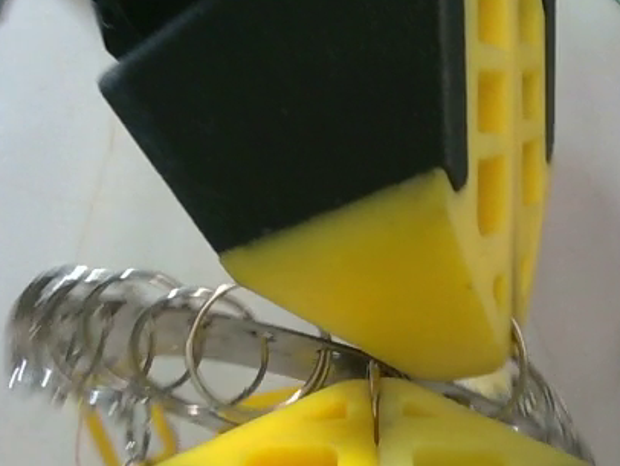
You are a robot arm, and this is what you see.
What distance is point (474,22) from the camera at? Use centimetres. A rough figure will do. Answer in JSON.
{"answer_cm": 7}
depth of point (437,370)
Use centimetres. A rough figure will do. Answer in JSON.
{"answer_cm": 9}
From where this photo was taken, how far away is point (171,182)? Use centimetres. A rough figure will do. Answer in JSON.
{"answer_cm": 8}
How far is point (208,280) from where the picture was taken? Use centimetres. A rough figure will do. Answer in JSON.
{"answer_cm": 24}
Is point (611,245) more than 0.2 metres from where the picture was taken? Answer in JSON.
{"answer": true}
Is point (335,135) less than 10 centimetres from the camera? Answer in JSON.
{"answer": true}
